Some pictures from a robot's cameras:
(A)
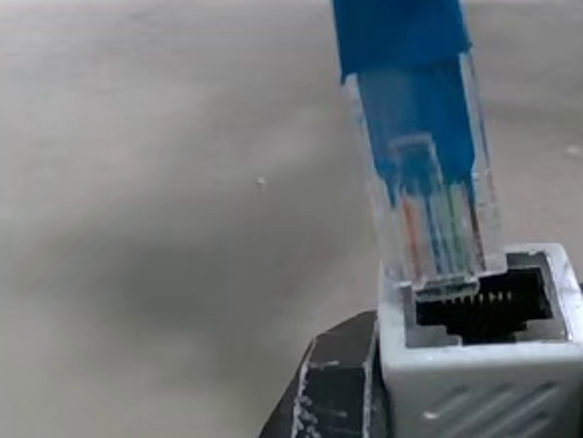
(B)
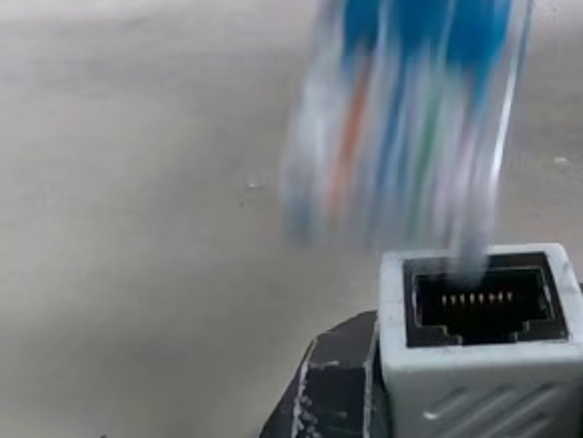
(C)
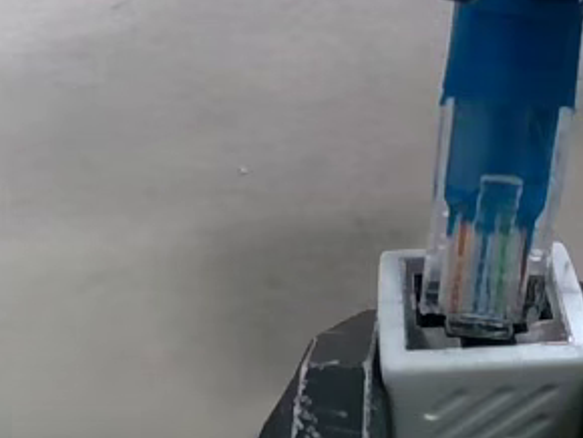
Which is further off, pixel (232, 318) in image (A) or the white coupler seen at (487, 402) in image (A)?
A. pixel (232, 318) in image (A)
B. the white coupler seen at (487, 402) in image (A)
A. pixel (232, 318) in image (A)
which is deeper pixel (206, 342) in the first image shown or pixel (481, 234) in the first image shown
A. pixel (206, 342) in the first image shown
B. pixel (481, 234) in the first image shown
A. pixel (206, 342) in the first image shown
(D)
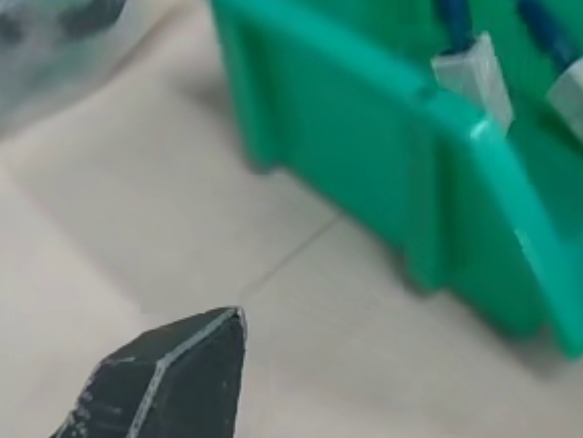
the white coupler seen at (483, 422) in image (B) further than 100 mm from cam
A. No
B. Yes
A. No
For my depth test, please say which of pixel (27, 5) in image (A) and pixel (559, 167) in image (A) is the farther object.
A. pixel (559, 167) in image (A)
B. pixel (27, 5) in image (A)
B. pixel (27, 5) in image (A)
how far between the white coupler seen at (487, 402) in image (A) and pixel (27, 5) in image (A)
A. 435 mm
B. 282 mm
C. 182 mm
C. 182 mm
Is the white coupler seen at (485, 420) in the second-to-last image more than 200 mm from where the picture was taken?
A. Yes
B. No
B. No
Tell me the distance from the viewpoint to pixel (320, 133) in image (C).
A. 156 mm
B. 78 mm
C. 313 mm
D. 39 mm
A. 156 mm
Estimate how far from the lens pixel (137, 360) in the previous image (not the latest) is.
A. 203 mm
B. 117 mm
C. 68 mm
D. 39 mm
B. 117 mm
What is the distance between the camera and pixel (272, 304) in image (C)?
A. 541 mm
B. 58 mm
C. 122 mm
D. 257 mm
C. 122 mm
